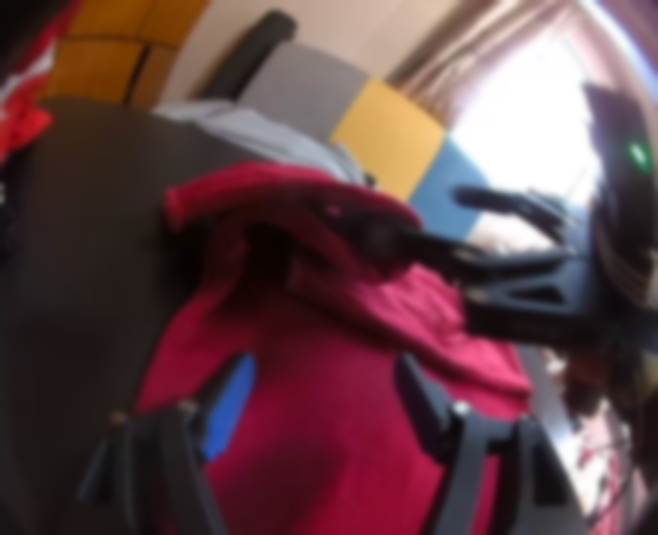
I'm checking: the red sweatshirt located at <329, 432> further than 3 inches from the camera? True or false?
True.
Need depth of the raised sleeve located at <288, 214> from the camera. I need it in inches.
5
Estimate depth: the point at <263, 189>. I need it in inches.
5
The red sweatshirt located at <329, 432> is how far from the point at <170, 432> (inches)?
3
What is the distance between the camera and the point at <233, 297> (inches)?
6
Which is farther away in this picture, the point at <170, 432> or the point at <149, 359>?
point at <149, 359>
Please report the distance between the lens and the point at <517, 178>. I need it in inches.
43
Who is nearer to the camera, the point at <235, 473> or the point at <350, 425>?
point at <235, 473>
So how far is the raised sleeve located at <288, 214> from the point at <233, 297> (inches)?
2
